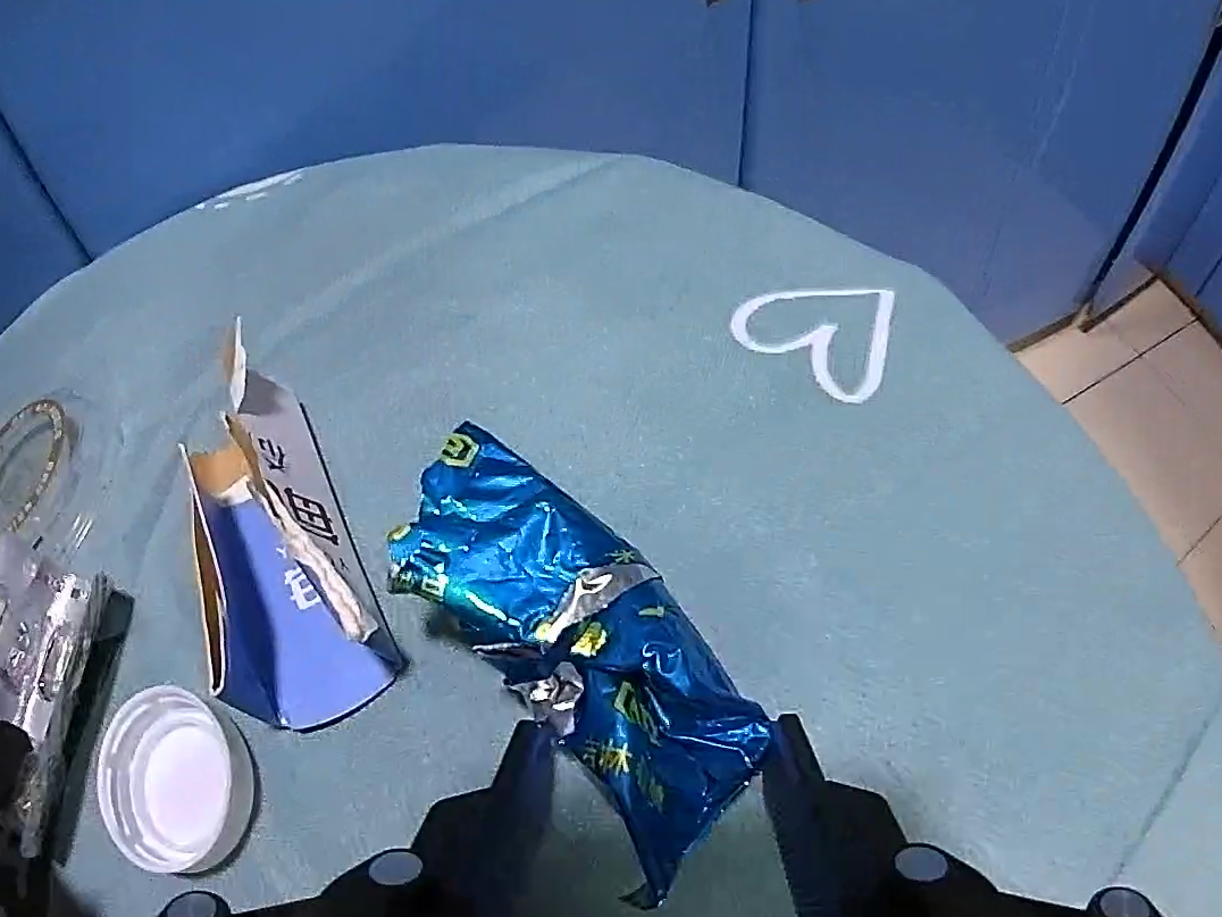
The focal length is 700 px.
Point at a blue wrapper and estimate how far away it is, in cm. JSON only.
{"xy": [572, 614], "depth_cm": 11.1}
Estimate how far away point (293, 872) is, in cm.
11.3
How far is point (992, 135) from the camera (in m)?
0.47
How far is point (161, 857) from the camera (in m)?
0.11
